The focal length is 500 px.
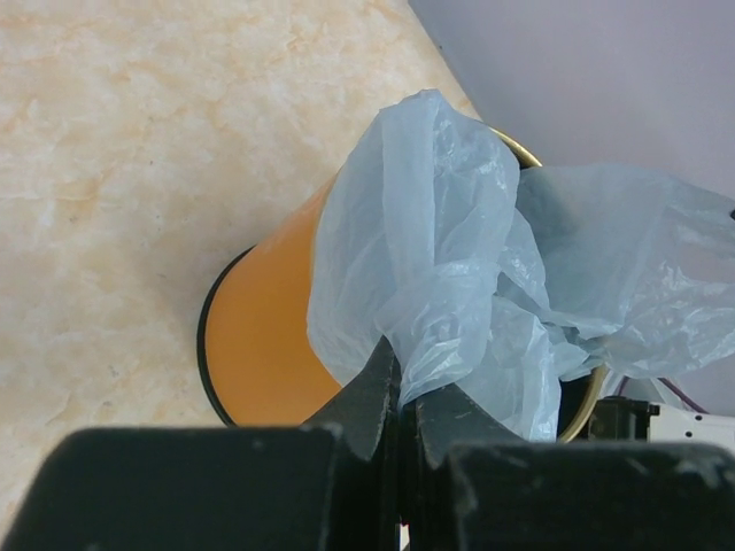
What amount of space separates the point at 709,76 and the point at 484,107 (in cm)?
32.9

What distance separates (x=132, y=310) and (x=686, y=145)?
696mm

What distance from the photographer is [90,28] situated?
0.490m

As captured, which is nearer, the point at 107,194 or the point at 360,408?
the point at 360,408

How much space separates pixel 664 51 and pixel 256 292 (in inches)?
23.43

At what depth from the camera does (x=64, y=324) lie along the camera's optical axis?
415 millimetres

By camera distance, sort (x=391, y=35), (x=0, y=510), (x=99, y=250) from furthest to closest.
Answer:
1. (x=391, y=35)
2. (x=99, y=250)
3. (x=0, y=510)

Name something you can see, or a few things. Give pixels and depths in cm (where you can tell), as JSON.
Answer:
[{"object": "bag", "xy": [448, 276]}, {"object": "bin", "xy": [264, 333], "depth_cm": 35.7}]

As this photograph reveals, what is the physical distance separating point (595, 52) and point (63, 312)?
69.8cm

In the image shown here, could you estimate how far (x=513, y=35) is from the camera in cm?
72.5

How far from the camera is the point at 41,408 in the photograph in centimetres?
39.4

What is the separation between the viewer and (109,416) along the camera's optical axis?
414mm

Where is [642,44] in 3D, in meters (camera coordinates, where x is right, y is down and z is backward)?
(0.359, -0.302, -0.617)

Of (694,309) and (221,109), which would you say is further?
(221,109)

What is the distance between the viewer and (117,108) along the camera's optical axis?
48.2 centimetres

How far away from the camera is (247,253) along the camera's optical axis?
469 millimetres

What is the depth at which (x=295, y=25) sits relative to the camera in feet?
2.026

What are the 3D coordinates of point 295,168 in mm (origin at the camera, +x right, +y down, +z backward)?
(-80, -120, -565)
